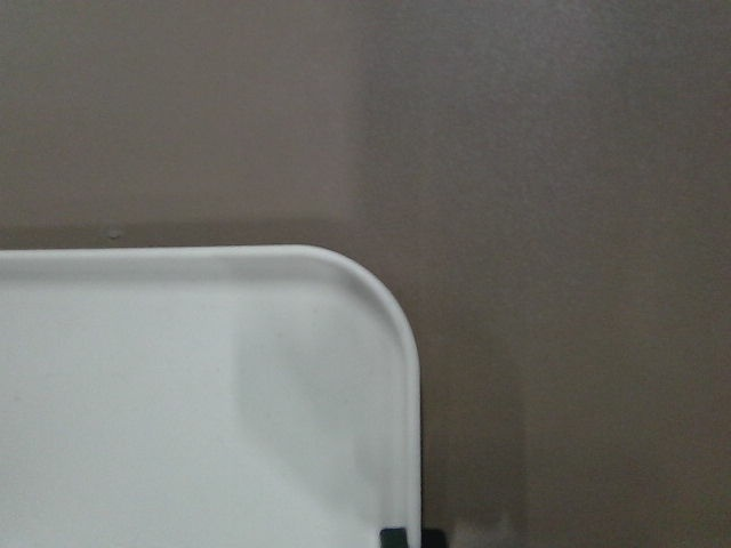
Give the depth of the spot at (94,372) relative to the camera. 6.8 in
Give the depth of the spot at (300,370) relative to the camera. 6.3 in
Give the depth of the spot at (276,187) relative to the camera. 6.7 in
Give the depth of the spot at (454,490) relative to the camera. 6.3 in
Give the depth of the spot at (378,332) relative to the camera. 6.1 in
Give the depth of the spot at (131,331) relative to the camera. 6.7 in
